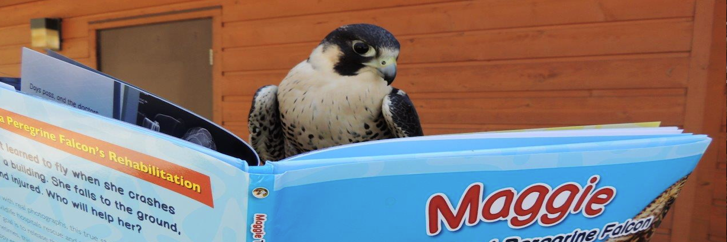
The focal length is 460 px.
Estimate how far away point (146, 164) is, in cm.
52.2
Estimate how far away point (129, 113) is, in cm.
65.4
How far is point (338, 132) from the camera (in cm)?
109.5
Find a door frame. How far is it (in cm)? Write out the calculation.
Pixel: (166, 19)
Edges: (89, 22), (220, 55)
Size in the image = √((220 − 89)² + (55 − 22)²) = 135 px
Actual size ≈ 95.0 cm
Depth = focal length × actual size ÷ size in the image = 460 × 95.0 ÷ 135 = 323.7 cm
